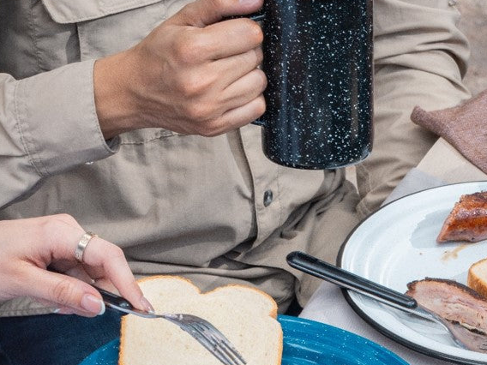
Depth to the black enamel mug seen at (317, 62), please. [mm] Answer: 950
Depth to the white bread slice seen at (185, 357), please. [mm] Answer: 1004
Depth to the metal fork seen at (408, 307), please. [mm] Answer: 998
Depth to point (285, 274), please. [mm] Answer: 1316
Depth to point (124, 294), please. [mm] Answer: 982
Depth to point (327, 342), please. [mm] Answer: 1002
